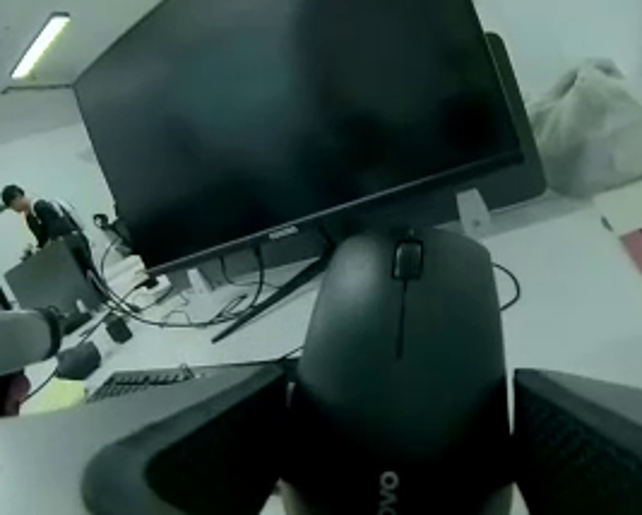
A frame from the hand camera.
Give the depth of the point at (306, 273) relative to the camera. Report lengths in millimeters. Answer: Around 551 mm.
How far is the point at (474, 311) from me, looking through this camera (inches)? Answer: The point at (474, 311) sits about 4.2 in away.
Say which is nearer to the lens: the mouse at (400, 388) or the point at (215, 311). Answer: It's the mouse at (400, 388).
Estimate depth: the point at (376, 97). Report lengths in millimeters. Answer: The depth is 355 mm.
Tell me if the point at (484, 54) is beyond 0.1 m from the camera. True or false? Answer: true
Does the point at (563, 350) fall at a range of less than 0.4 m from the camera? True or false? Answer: true
